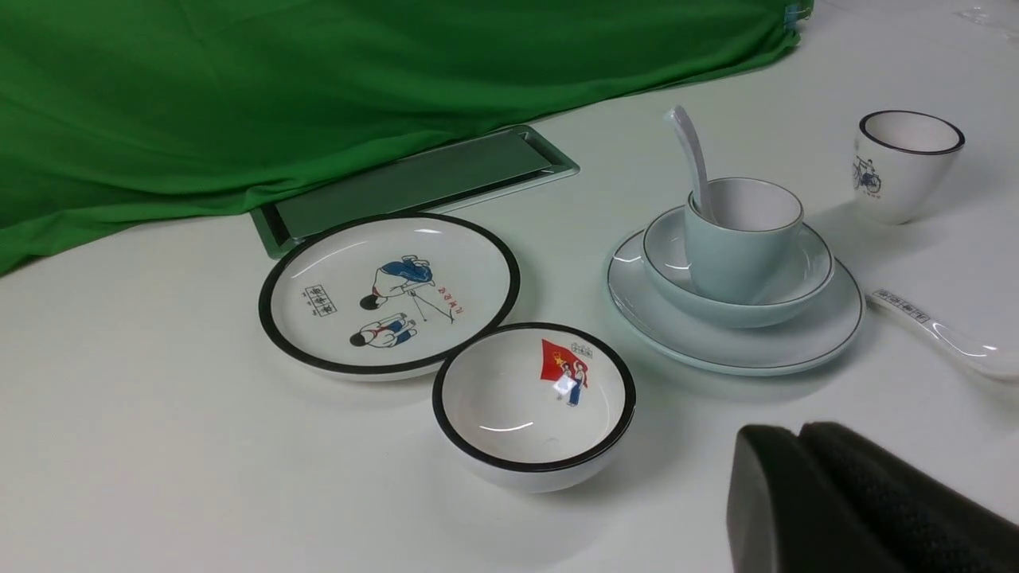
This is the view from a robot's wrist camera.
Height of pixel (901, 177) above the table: 5.3 cm.
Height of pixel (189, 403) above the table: 0.0 cm.
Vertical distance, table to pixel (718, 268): 5.8 cm.
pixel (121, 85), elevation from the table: 12.2 cm.
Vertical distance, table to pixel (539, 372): 2.8 cm.
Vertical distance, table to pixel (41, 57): 15.6 cm.
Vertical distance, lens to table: 35.6 cm.
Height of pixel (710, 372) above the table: 0.0 cm.
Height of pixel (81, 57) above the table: 14.9 cm.
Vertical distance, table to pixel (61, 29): 17.3 cm.
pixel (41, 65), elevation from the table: 15.0 cm.
